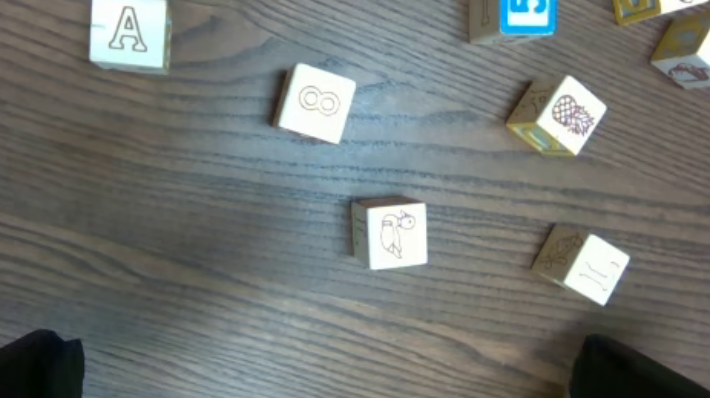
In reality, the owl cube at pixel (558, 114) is 3.9 cm wide.
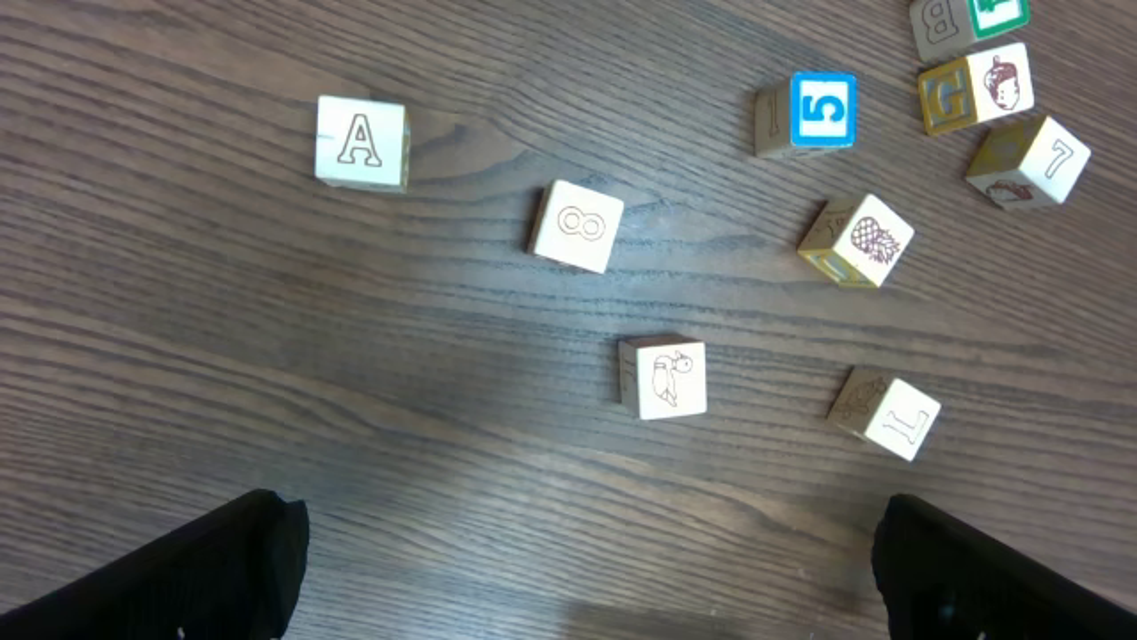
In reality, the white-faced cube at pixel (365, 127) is 3.2 cm wide.
